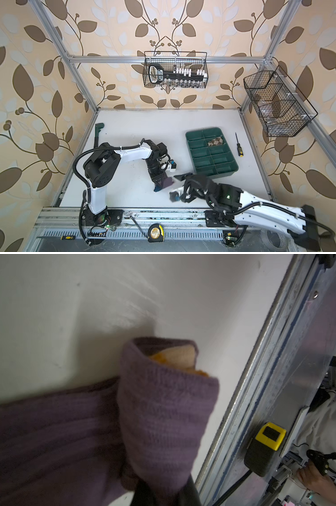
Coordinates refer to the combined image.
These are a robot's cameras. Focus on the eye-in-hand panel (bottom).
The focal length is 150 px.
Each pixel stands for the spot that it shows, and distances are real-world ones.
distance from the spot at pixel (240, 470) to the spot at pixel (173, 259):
30 centimeters.
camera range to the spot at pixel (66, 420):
7 centimeters.
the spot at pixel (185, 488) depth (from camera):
7 centimeters.
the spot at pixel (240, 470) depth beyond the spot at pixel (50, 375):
20 centimeters.
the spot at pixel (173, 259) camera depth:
8 centimeters.
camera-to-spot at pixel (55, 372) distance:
6 centimeters.
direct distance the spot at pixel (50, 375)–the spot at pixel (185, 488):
7 centimeters.
